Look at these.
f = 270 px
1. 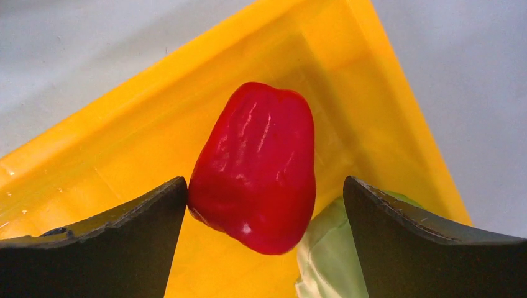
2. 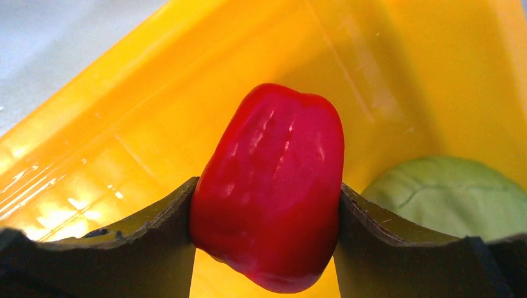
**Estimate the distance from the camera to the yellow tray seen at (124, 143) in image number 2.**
approximately 16.4cm

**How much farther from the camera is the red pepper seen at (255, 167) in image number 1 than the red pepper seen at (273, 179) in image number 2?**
2.7cm

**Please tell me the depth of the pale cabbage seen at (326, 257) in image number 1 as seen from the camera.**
approximately 14.8cm

